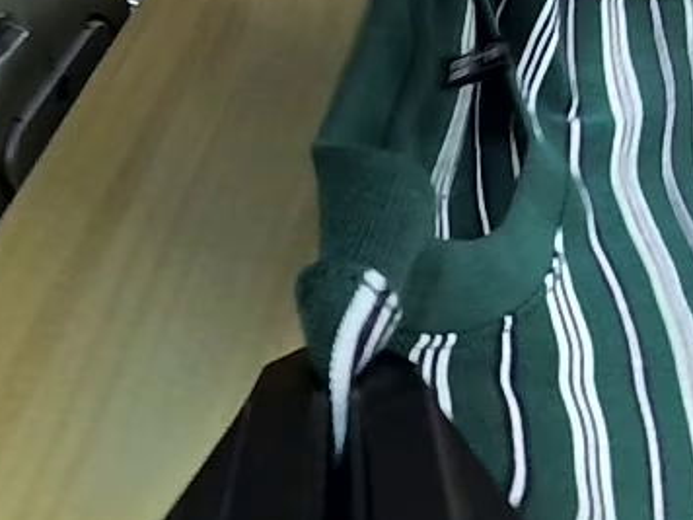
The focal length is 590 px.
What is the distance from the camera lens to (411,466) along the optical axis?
6.3 centimetres

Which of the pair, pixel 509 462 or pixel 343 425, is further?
pixel 509 462

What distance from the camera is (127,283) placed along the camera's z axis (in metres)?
0.16

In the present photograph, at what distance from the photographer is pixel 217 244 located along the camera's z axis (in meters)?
0.17

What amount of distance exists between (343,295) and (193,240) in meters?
0.10

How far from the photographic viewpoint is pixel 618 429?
0.444 ft

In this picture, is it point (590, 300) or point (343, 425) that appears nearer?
point (343, 425)

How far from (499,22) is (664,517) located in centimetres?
14.1

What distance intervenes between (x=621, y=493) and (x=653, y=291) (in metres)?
0.05

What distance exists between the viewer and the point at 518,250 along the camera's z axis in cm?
14.6

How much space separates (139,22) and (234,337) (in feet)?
0.37

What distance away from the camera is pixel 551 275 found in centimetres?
14.8

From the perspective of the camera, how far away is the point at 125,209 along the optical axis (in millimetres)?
170

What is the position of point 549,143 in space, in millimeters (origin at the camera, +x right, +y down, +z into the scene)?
(57, -32, 168)

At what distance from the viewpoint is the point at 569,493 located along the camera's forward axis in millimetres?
129

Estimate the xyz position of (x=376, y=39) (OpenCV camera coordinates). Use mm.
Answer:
(7, -53, 148)

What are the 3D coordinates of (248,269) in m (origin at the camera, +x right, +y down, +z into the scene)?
(-0.028, 0.003, 0.167)

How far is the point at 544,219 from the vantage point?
154 mm

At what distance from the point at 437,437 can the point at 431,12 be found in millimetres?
126
